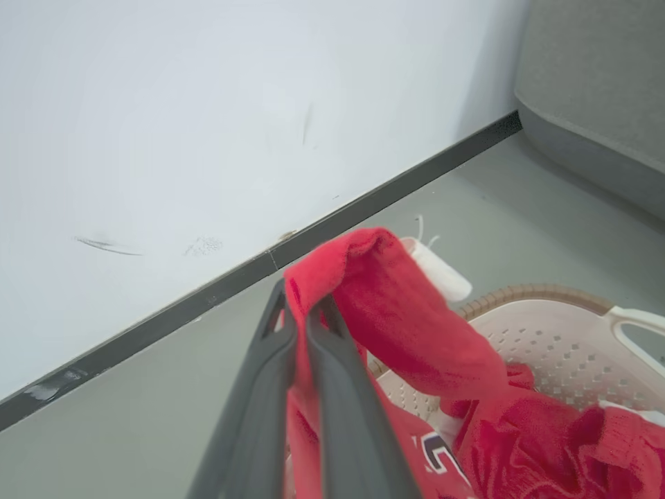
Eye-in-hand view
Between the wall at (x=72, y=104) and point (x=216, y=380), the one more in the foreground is the wall at (x=72, y=104).
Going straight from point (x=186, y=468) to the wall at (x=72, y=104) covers 381 millimeters.
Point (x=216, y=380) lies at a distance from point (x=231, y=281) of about 131 millimeters.
